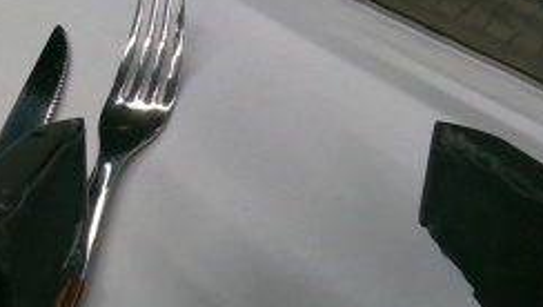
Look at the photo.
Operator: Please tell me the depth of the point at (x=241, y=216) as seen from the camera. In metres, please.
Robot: 0.15 m
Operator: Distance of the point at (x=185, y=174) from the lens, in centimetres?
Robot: 15 cm
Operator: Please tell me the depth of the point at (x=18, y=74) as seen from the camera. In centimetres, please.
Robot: 17 cm
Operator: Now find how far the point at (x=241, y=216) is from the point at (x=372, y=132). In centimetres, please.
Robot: 5 cm
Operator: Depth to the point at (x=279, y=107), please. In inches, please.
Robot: 7 in
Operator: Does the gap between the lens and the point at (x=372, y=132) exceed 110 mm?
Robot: yep
